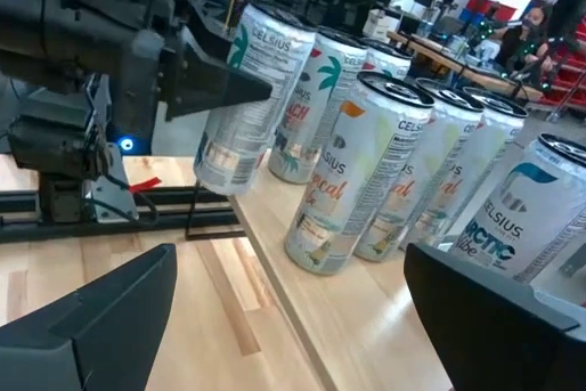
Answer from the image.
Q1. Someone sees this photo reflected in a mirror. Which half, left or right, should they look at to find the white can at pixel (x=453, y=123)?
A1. left

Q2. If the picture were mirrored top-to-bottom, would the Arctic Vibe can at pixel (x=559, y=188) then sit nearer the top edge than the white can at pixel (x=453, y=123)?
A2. yes

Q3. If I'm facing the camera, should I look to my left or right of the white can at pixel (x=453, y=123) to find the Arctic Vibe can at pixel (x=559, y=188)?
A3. left

